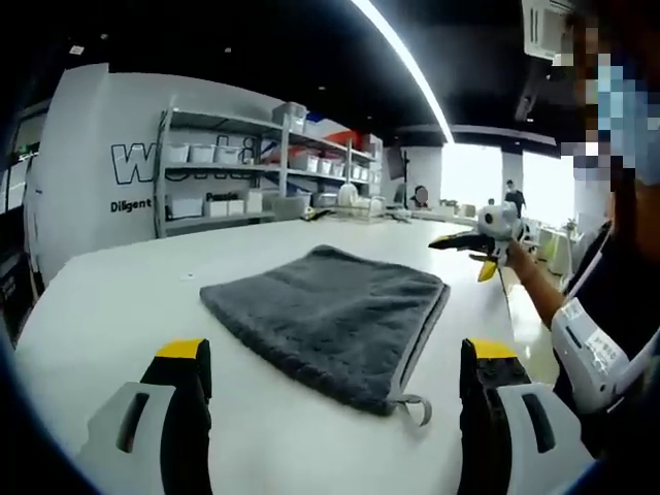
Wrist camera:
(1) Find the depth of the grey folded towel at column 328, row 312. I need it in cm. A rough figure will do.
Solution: 28 cm.
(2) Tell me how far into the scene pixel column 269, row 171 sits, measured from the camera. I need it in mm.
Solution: 2741 mm.
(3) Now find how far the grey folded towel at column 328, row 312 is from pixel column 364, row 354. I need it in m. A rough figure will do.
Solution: 0.09 m.
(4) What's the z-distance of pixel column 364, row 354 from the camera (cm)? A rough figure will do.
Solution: 21 cm.
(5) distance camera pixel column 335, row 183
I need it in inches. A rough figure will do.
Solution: 161 in.
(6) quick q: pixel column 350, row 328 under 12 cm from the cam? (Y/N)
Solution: N.
